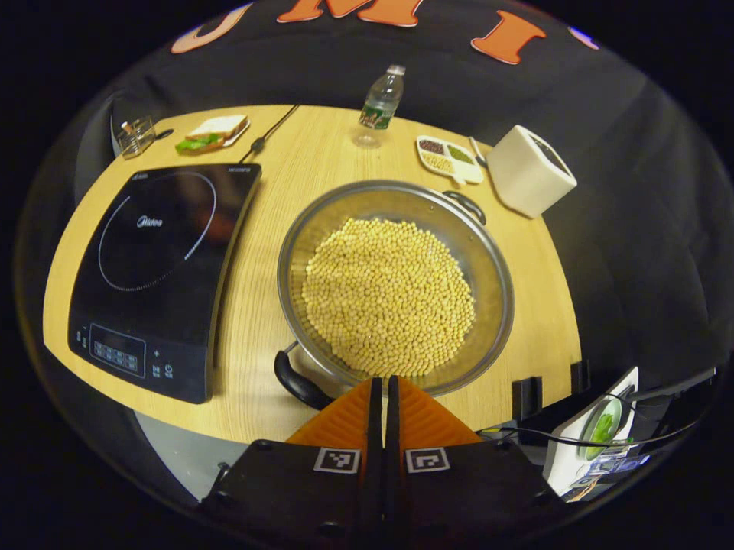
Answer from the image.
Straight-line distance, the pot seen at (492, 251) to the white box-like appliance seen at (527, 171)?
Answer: Approximately 23 cm.
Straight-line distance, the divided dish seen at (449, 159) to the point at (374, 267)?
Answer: Approximately 32 cm.
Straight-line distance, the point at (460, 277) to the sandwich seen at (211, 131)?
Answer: Approximately 47 cm.
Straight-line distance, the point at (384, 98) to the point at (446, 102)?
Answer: Approximately 25 cm.
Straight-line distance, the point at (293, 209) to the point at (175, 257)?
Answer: Approximately 15 cm.
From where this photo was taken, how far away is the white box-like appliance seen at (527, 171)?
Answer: The depth is 32 cm.
